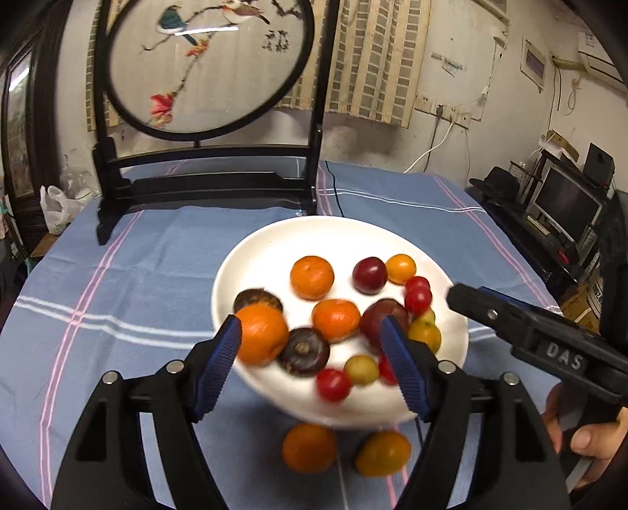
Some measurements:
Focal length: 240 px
Give the 3D distance separating the white plate @ (274, 251) and the small red tomato @ (333, 385).
170 mm
Please report the distance between the lens and the worktop @ (156, 267).
251 mm
Between the small red tomato @ (333, 385) and the spot at pixel (185, 142), how much farther out is the latter?
128 mm
